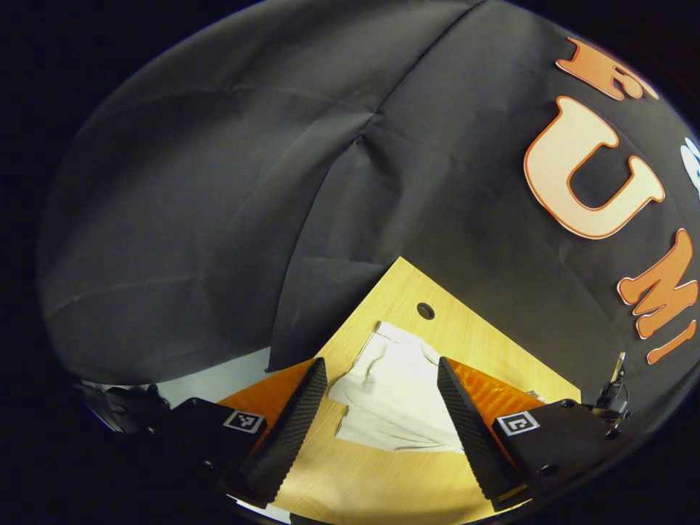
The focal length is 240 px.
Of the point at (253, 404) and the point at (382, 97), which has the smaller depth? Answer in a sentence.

Of the point at (253, 404) and the point at (382, 97), the camera is closer to the point at (253, 404).

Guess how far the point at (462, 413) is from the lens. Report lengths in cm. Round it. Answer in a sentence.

From the viewpoint of this photo, the point at (462, 413) is 8 cm away.

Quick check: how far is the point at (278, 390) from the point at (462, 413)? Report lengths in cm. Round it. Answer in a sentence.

Taking depth into account, the point at (278, 390) and the point at (462, 413) are 9 cm apart.

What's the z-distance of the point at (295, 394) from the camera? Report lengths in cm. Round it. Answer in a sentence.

The estimated depth of the point at (295, 394) from the camera is 10 cm.

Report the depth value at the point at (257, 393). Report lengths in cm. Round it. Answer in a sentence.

The range from the camera to the point at (257, 393) is 9 cm.

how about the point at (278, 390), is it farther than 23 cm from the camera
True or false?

false

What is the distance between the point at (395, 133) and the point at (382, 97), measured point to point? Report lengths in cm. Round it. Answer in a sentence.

The actual distance between the point at (395, 133) and the point at (382, 97) is close to 10 cm.

